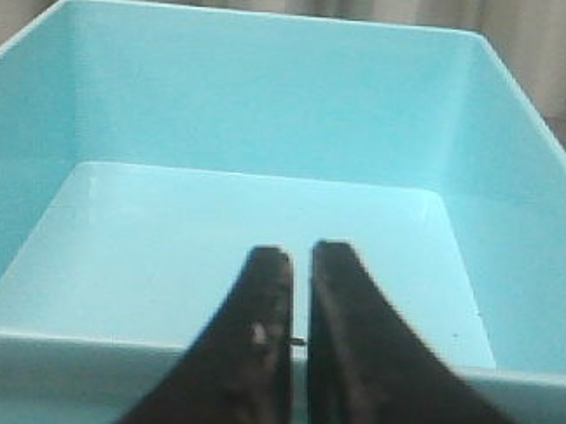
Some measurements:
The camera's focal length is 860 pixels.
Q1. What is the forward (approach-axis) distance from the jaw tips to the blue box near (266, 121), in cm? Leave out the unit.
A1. 37.1

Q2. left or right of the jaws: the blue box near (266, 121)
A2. left

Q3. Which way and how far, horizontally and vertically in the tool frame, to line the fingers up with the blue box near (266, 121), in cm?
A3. left by 1.4, down by 11.5

